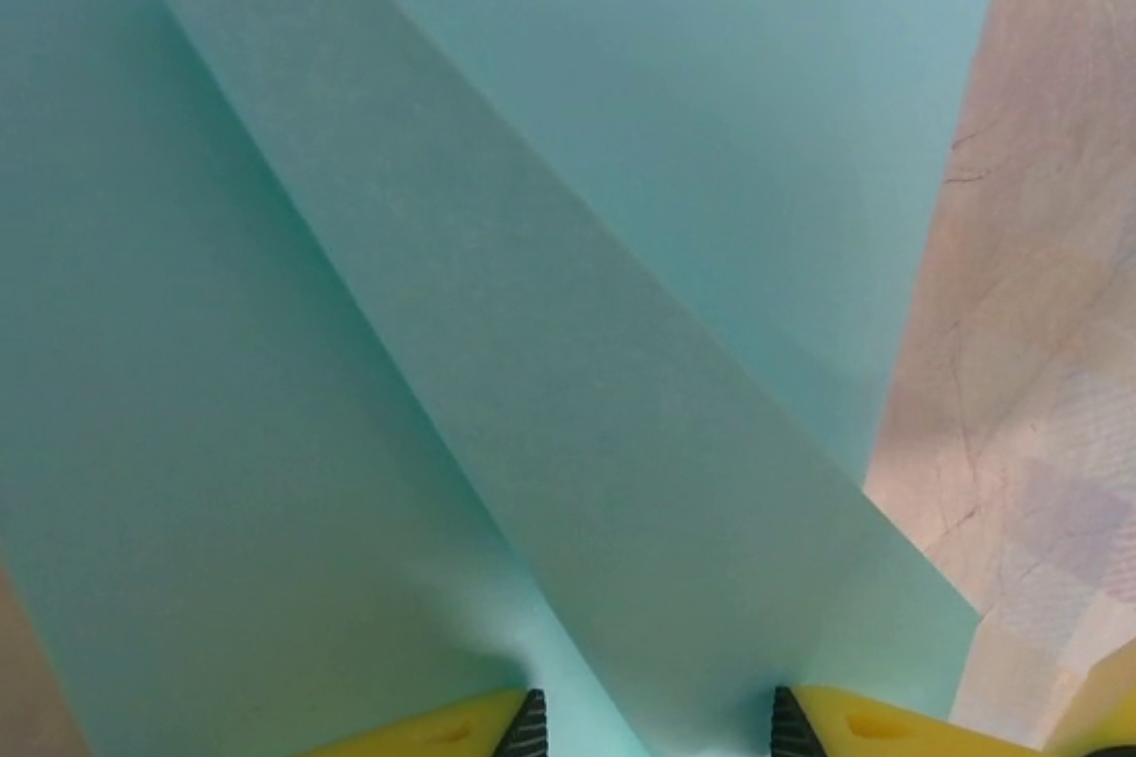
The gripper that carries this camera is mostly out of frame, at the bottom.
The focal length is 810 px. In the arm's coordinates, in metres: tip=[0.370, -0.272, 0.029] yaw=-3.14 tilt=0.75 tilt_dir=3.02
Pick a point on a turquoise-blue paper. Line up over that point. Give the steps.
Turquoise-blue paper: at (456, 308)
Spot straight below the gripper: (654, 725)
Gap right in the image ≈ -0.016 m
Gap up in the image ≈ 0.054 m
Image right, in the arm's axes = (cos(yaw), sin(yaw)) = (cos(-3.14), sin(-3.14)) = (-1.000, -0.002)
Image up, in the arm's axes = (-sin(yaw), cos(yaw)) = (0.002, -1.000)
Move = gap right · image right + gap up · image up = -0.016 · (-1.000, -0.002) + 0.054 · (0.002, -1.000) = (0.016, -0.054) m
Target = tip + move = (0.370, -0.272) + (0.016, -0.054) = (0.386, -0.326) m
Distance to move = √(0.016² + (-0.054)²) = 0.056 m
Already lined up (within 0.02 m)? 0.056 ≥ 0.02, so no
